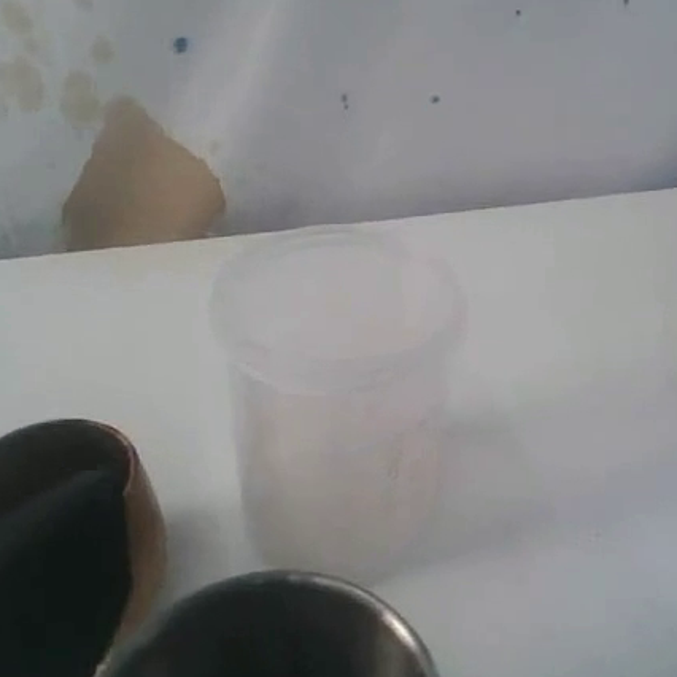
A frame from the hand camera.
Question: A horizontal line sweeps down the photo from the top edge. Which of the steel tumbler at x=270, y=653 or the brown cup at x=48, y=471 does it touch first?
Answer: the brown cup

Question: Which half of the photo would a careless crop have to discard to lose the brown cup at x=48, y=471, left or right?
Answer: left

Question: Which direction, left or right, in the image should the steel tumbler at x=270, y=653 be carried to place it onto the brown cup at x=48, y=471?
Answer: left

